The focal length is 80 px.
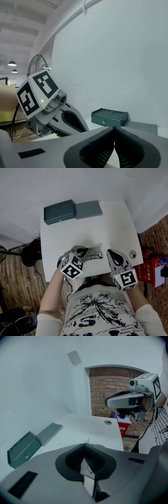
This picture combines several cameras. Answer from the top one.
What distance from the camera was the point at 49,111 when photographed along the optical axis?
0.182m

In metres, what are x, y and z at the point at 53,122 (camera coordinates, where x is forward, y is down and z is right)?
(0.177, 0.085, -0.073)

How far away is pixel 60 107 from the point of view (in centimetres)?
21.9

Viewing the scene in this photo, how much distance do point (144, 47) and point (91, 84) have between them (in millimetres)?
594

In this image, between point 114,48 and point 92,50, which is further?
point 92,50

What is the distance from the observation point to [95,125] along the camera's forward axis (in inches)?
22.41

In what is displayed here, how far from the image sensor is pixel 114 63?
62.1cm

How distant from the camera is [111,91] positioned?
0.642m

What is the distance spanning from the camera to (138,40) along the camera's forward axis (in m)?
0.454

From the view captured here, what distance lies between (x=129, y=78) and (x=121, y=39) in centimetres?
34.6

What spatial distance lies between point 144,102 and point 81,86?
2.278 feet

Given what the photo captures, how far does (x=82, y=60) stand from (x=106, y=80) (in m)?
0.417

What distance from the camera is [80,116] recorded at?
0.776 ft

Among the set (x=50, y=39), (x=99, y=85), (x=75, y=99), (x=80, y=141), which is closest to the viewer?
(x=80, y=141)

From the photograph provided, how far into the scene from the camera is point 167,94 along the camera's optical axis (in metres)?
0.311

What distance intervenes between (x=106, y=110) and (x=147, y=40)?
653 mm

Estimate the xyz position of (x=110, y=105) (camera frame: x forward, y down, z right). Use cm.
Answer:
(65.1, 19.1, 22.0)

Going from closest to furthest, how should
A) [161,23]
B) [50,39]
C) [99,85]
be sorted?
[161,23]
[99,85]
[50,39]

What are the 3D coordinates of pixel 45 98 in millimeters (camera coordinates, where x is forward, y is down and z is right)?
(164, 27, -79)

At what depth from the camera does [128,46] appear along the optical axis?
0.518 meters

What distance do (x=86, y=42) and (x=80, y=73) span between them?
37.2 centimetres

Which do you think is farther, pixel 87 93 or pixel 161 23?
pixel 87 93
